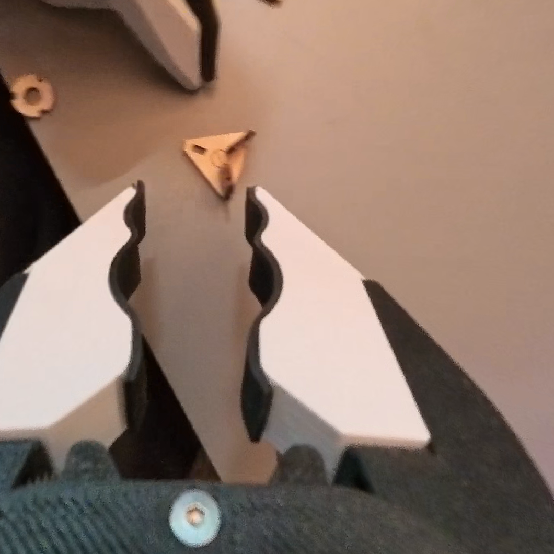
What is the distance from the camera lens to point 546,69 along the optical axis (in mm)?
214

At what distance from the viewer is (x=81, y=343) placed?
7.3cm

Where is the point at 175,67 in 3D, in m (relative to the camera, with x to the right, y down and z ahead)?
(-0.040, -0.082, 0.150)

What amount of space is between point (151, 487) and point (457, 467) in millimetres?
42

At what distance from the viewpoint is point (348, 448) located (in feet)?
0.227

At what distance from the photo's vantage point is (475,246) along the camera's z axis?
0.219 meters

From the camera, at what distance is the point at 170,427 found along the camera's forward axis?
0.201 meters

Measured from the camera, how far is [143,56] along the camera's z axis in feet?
0.541

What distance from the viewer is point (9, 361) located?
0.222 feet

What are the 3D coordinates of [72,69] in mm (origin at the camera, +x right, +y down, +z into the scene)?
(-88, -90, 158)

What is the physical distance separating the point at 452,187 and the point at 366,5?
0.092 meters

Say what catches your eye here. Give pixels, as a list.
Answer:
- small wooden gear-shaped ring (32, 95)

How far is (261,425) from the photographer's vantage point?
0.083 metres
